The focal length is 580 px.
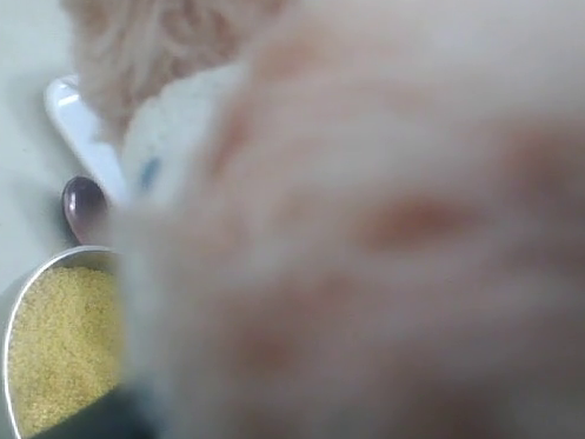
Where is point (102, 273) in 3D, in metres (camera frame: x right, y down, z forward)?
(-0.095, 0.027, 0.299)

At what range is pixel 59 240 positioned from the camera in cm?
37.1

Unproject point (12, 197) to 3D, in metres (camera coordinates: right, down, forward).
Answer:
(-0.167, -0.014, 0.358)

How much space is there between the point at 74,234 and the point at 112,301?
9.7 centimetres

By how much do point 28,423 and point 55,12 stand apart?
379mm

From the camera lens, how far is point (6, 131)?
15.02 inches

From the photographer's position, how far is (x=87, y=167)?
1.385 ft

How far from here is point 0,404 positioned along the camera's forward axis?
211 mm

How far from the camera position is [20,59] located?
42.7 centimetres

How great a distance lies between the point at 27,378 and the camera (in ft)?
0.777

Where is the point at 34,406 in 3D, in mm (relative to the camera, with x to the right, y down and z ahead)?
(-101, 74, 236)

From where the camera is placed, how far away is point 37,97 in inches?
16.67

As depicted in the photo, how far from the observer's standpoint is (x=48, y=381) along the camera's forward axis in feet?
0.808

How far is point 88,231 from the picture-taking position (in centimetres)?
37.9
